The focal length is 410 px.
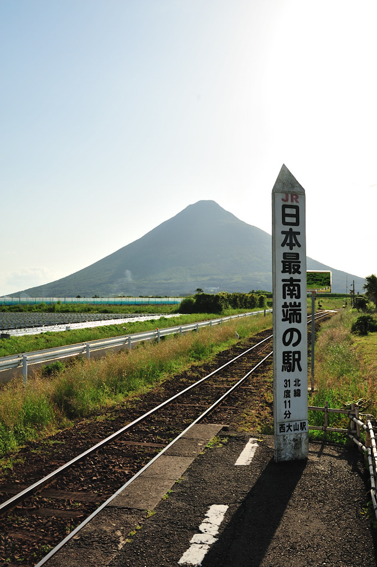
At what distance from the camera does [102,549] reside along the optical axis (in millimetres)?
4547

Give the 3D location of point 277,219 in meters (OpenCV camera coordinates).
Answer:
(1.56, -1.12, 7.21)

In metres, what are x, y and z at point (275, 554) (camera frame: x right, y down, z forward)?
(0.94, 2.93, 4.44)

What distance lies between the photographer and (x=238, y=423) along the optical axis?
30.6 ft

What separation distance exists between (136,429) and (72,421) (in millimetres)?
1685

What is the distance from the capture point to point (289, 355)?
7.20 meters

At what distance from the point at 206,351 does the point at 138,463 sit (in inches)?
528

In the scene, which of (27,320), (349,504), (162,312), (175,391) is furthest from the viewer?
(162,312)

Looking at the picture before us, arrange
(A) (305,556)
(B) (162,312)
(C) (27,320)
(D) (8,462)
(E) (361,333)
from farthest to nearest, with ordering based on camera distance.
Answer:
1. (B) (162,312)
2. (C) (27,320)
3. (E) (361,333)
4. (D) (8,462)
5. (A) (305,556)

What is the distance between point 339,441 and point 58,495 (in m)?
5.26

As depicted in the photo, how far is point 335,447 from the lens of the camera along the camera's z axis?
25.4 ft

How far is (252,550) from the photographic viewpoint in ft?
14.8

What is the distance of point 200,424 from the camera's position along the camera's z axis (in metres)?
9.23

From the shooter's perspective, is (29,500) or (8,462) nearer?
(29,500)

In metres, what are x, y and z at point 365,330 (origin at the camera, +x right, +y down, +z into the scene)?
(12.52, 3.31, 29.03)

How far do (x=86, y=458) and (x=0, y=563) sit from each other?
2802 millimetres

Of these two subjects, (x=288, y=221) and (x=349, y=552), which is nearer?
(x=349, y=552)

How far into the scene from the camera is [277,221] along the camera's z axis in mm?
7203

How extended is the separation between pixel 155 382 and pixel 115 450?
6224 mm

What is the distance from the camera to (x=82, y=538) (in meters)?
4.75

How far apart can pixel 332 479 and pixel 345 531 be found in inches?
59.8

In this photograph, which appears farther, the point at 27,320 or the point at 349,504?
the point at 27,320

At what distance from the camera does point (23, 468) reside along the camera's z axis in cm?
686
